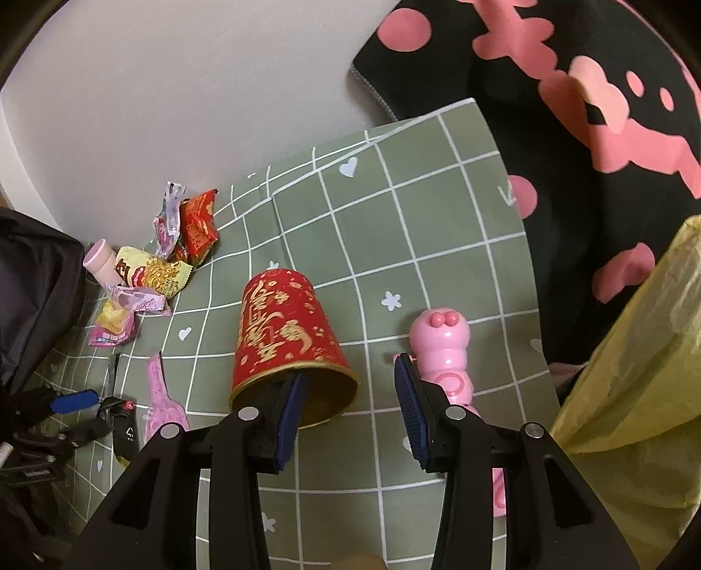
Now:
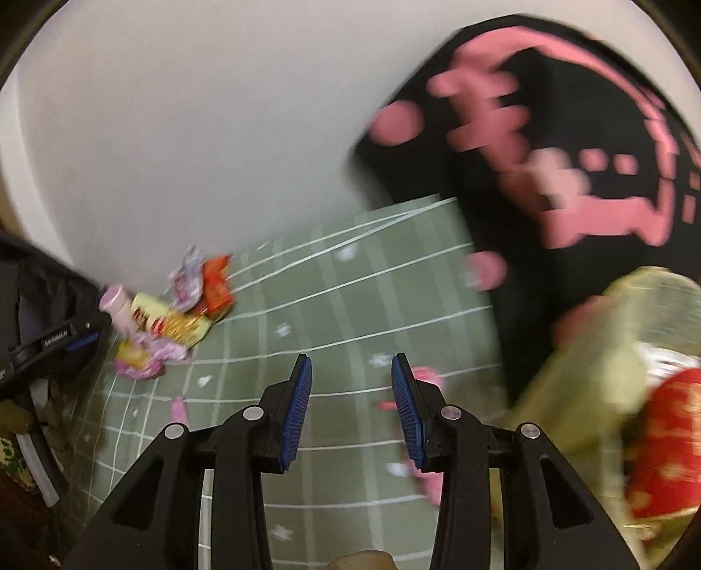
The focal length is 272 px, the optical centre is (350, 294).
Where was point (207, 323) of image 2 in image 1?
[189, 268]
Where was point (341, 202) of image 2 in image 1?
[345, 119]
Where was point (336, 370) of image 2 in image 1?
[338, 314]
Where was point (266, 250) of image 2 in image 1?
[255, 178]
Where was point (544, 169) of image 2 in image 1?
[587, 77]
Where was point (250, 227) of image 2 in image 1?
[239, 154]
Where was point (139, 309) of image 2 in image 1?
[121, 262]
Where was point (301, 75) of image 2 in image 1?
out of view
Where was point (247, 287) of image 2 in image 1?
[234, 222]
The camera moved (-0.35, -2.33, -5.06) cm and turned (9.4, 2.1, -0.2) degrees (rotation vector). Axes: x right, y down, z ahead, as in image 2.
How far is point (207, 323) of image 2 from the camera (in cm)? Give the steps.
Match in image 1: (189, 268)
Lens distortion: too large to triangulate
Depth by eye ≈ 28.4 cm
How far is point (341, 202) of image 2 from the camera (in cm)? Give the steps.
Match in image 1: (345, 119)
Lens distortion: too large to triangulate
Depth by eye ≈ 28.8 cm
